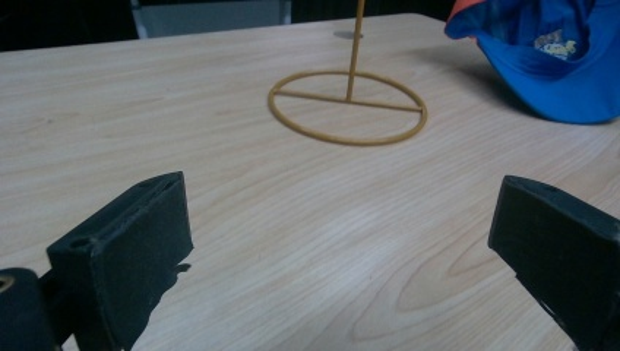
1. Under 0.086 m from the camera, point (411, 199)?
no
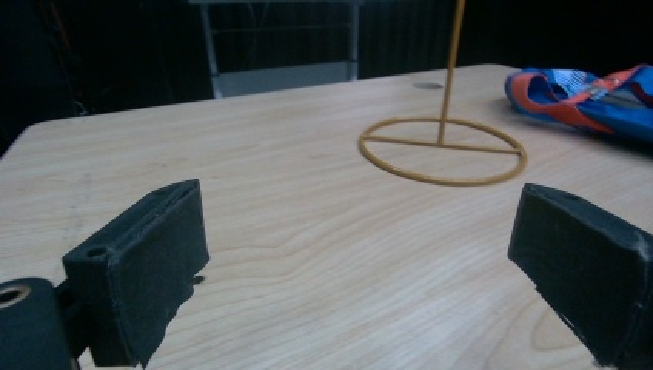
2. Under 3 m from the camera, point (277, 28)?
yes
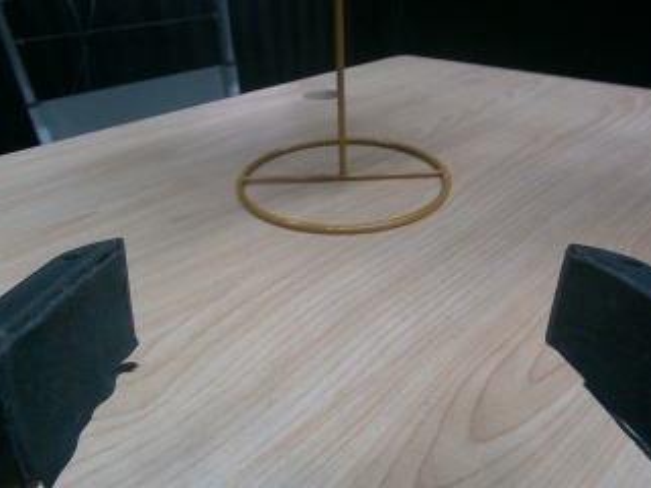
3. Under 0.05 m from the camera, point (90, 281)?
no
